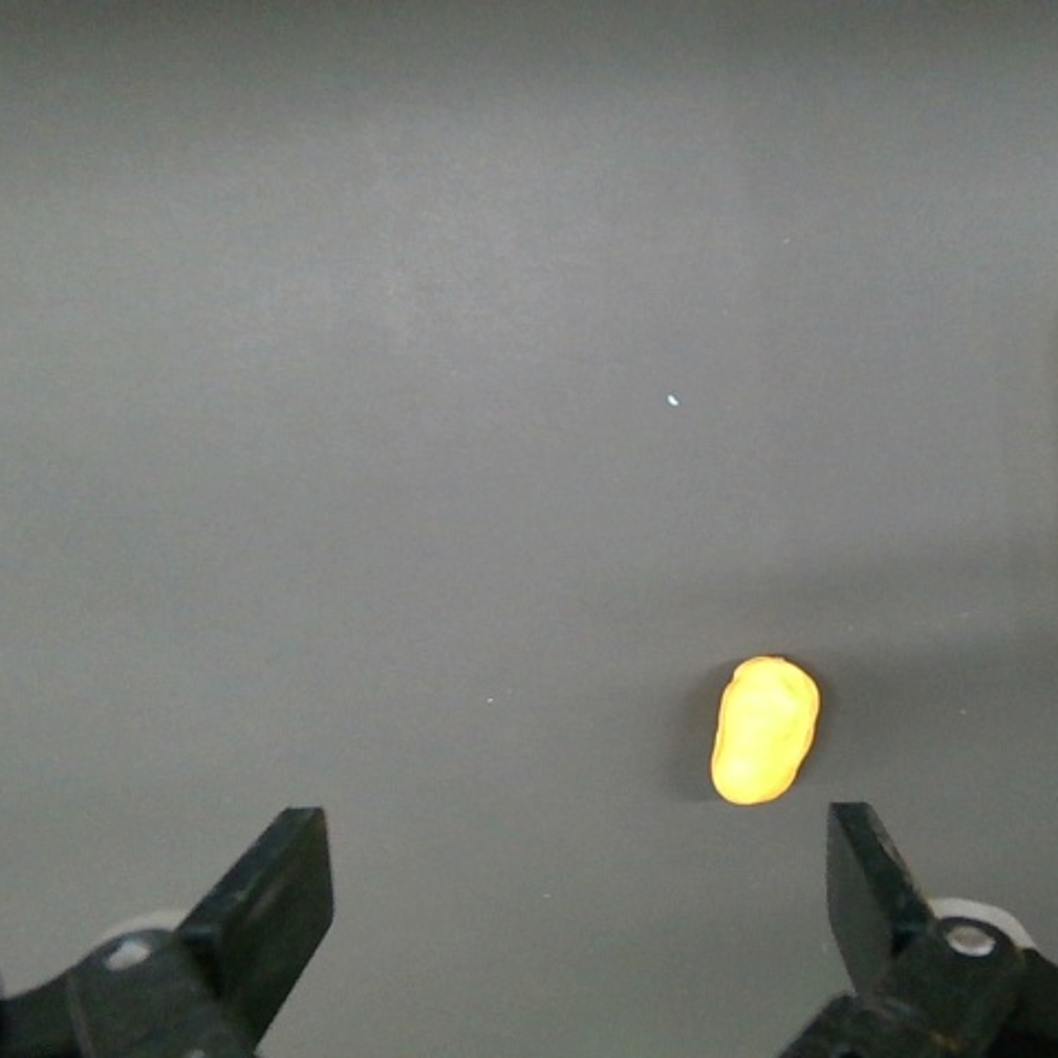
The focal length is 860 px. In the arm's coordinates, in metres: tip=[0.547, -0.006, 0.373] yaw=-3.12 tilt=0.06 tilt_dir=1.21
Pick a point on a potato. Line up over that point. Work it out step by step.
Potato: at (765, 730)
Where the gripper would land: (633, 548)
Error right in the picture ≈ 0.078 m
Error up in the picture ≈ -0.105 m
Picture right, in the arm's axes = (cos(yaw), sin(yaw)) = (cos(-3.12), sin(-3.12)) = (-1.000, -0.022)
Picture up, in the arm's axes = (-sin(yaw), cos(yaw)) = (0.022, -1.000)
Move = error right · picture right + error up · picture up = 0.078 · (-1.000, -0.022) + (-0.105) · (0.022, -1.000) = (-0.080, 0.103) m
Target = tip + move = (0.547, -0.006) + (-0.080, 0.103) = (0.467, 0.097) m
Distance to move = √((-0.080)² + 0.103²) = 0.130 m
Lined up before moving (within 0.02 m)? 0.130 ≥ 0.02, so no
